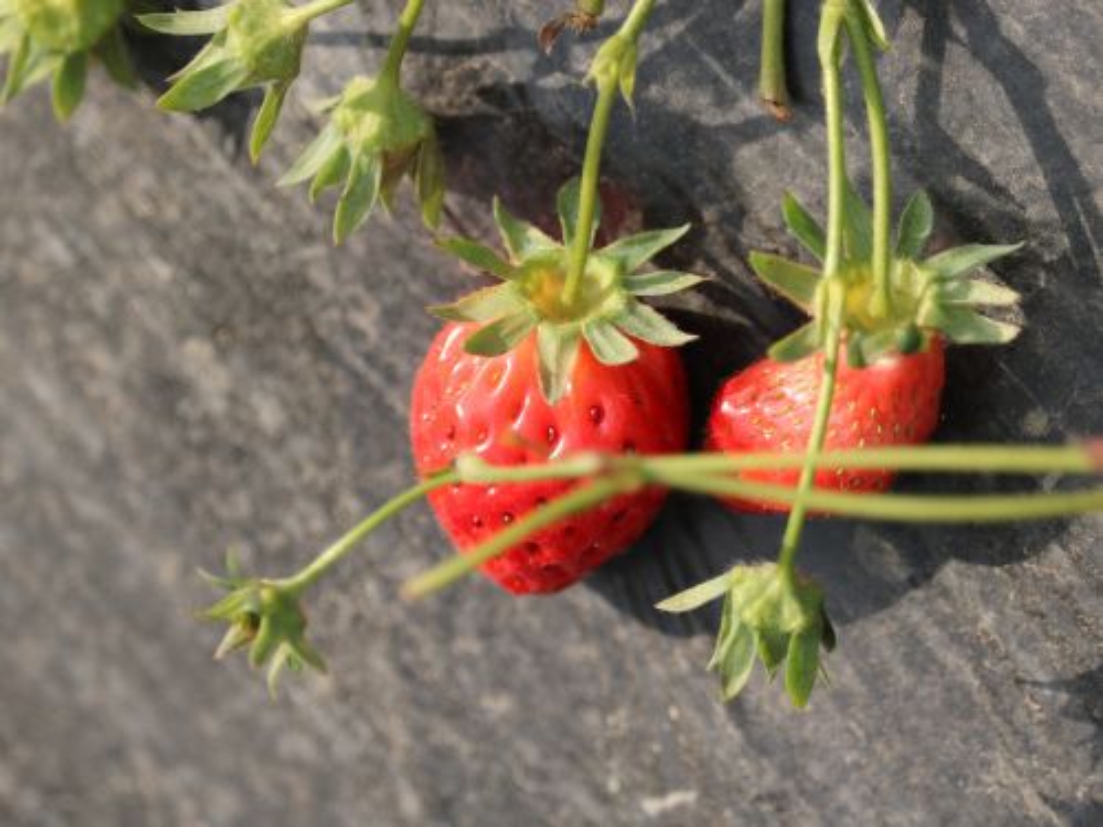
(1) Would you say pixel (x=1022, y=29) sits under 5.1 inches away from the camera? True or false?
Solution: False.
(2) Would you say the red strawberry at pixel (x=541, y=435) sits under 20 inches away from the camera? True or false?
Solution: True.
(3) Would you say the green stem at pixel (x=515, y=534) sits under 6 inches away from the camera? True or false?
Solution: False.
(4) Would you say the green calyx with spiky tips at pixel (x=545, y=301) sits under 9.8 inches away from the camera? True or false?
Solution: False.
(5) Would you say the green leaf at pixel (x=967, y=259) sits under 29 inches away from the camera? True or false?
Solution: True.
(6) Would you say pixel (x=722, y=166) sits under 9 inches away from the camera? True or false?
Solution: False.
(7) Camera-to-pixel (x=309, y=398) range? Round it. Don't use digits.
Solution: Sixteen inches.
